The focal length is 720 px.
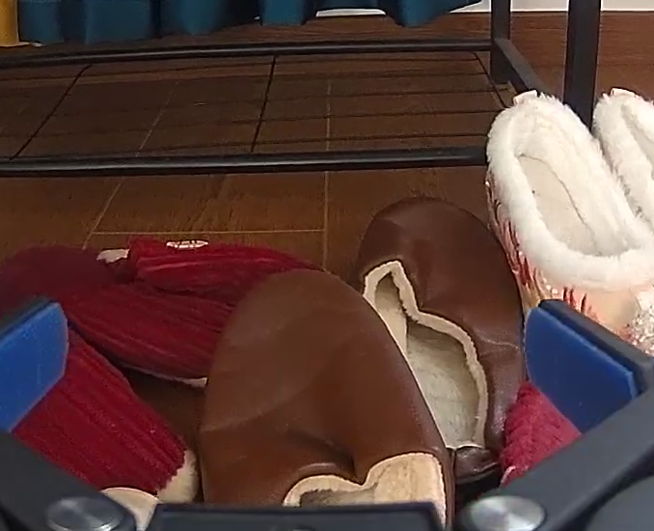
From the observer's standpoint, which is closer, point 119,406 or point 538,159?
point 119,406

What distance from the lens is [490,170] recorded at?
47.3 cm

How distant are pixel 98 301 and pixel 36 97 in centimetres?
44.5

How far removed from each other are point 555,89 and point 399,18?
0.204 metres

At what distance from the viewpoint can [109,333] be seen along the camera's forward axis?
1.340ft

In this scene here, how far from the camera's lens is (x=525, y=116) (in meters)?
0.476

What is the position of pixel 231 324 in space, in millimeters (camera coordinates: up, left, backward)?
(-32, 50, -379)

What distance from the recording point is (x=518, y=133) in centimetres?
47.2

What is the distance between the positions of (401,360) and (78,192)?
42.8 centimetres

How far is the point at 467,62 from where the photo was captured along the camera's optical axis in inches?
33.18

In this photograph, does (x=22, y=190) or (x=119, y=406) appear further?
(x=22, y=190)

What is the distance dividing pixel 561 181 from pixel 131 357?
290mm

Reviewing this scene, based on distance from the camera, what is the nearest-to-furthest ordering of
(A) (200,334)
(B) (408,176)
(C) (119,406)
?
1. (C) (119,406)
2. (A) (200,334)
3. (B) (408,176)

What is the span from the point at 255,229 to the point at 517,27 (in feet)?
1.627

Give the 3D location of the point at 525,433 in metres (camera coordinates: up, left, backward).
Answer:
(-0.081, -0.092, -0.326)

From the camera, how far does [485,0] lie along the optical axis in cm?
83.5

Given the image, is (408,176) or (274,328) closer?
(274,328)

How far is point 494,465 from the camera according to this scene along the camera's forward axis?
1.074ft

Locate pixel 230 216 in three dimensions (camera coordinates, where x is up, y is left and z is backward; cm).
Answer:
(4.0, 8.1, -60.0)

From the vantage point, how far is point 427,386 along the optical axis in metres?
0.388

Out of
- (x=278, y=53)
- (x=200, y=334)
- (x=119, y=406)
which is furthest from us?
(x=278, y=53)

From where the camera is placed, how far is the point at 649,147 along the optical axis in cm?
45.8

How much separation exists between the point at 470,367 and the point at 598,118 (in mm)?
211
